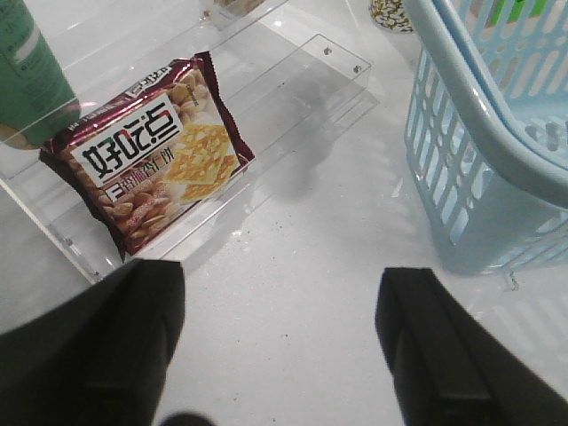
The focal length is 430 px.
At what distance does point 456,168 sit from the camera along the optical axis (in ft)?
1.043

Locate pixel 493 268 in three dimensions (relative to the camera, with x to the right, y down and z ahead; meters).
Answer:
(0.170, 0.061, 0.356)

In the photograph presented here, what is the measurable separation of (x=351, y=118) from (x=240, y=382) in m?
0.285

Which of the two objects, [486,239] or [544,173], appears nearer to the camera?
[544,173]

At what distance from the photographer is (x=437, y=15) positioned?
270 mm

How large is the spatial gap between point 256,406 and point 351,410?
70mm

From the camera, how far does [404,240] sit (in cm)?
39.3

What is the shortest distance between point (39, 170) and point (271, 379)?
31.0 centimetres

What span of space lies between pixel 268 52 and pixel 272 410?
1.289ft

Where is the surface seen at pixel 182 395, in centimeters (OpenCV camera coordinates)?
(-7.6, 15.1, 32.7)

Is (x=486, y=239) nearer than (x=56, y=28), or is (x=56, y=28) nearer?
(x=486, y=239)

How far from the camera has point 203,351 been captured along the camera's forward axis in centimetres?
34.4

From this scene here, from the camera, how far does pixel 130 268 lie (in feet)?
0.345

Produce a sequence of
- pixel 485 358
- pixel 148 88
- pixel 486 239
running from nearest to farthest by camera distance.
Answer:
pixel 485 358
pixel 486 239
pixel 148 88

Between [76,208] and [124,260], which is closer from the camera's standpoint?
[124,260]

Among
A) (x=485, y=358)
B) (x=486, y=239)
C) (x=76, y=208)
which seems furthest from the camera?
(x=76, y=208)

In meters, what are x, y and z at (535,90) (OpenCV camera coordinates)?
(0.254, -0.104, 0.444)

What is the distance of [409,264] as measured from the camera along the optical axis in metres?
0.382

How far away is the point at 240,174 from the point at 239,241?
0.071m

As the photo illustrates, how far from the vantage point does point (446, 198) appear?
0.348 metres

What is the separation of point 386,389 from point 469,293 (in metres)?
0.108

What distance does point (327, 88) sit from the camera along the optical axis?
0.498 metres

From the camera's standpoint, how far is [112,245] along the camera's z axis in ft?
1.293
